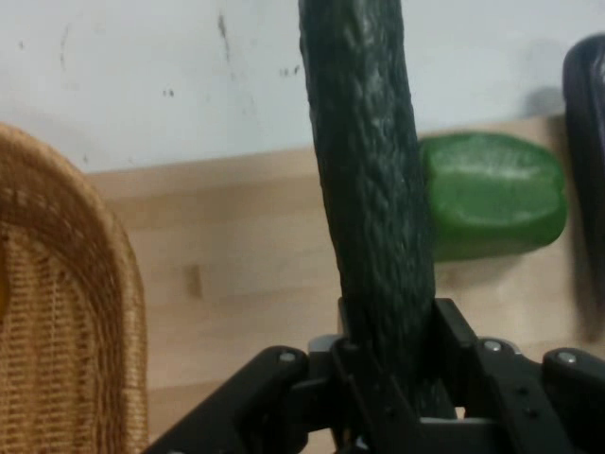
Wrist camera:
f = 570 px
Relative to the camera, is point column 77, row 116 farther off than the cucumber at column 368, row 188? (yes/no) yes
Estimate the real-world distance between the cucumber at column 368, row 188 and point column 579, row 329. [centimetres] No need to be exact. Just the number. 22
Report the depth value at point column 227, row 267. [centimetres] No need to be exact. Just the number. 33
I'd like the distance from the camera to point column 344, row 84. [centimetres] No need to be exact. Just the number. 15
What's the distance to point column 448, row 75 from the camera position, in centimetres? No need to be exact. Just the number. 38
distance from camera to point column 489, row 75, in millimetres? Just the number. 377
